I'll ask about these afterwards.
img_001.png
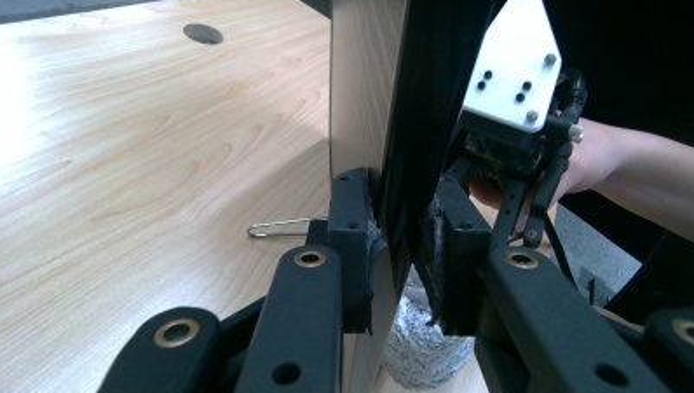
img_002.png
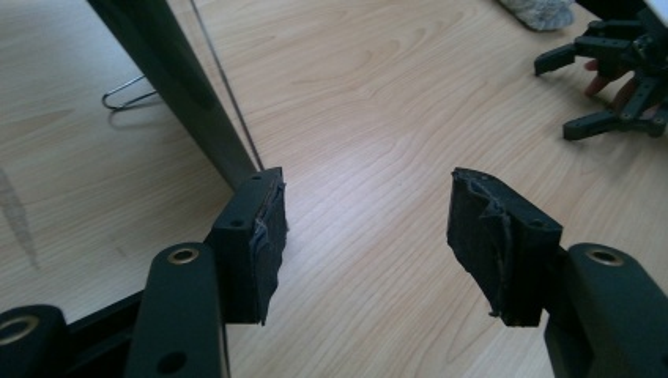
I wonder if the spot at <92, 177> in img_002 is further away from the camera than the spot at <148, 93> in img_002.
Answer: No.
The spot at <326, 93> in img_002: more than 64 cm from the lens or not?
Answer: No.
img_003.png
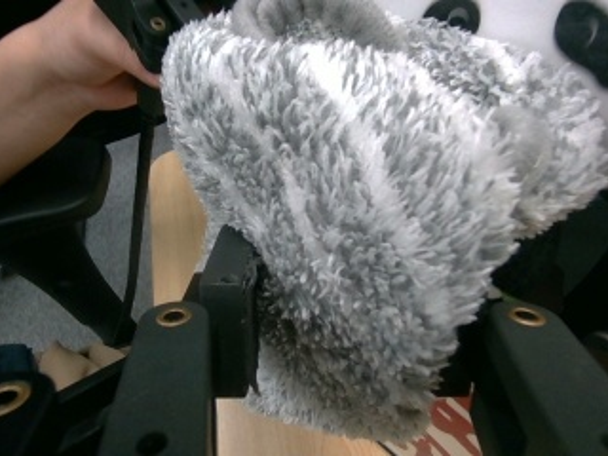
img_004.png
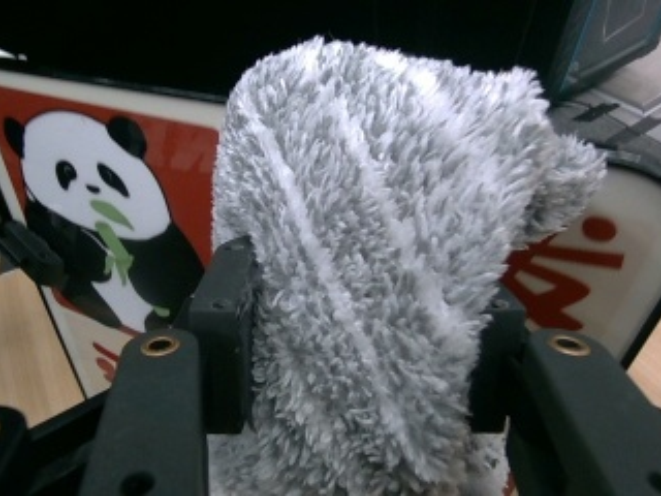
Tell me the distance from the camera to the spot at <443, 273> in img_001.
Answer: That's 8.4 cm.
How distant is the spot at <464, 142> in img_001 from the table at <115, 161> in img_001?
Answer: Estimated: 28.0 cm.
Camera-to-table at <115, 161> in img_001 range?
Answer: 31.9 cm or so.
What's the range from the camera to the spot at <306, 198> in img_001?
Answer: It's roughly 36.8 cm from the lens.
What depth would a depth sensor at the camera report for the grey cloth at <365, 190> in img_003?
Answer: It's about 7.2 cm away.
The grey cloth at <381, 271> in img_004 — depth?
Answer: That's 8.2 cm.
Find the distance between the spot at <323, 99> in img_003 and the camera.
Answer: It's roughly 7.2 cm from the lens.
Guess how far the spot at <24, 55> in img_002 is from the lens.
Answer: 24.3 cm.
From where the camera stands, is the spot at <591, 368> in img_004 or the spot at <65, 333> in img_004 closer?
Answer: The spot at <591, 368> in img_004, it seems.
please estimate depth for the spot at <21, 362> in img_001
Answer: It's 21.2 cm away.
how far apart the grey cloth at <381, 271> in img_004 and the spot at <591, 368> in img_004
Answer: Just about 3.5 cm.
